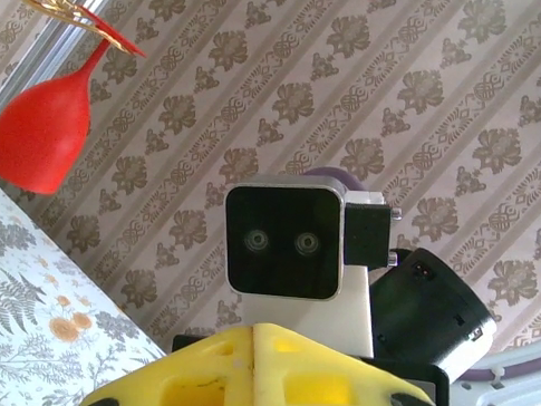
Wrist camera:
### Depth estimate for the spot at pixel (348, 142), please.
686mm

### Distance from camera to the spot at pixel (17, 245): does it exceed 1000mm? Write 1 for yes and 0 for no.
0

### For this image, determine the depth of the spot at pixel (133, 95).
735mm

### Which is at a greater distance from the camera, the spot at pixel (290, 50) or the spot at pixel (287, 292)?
the spot at pixel (290, 50)

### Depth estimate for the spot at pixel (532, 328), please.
655mm

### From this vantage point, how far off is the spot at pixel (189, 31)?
718mm

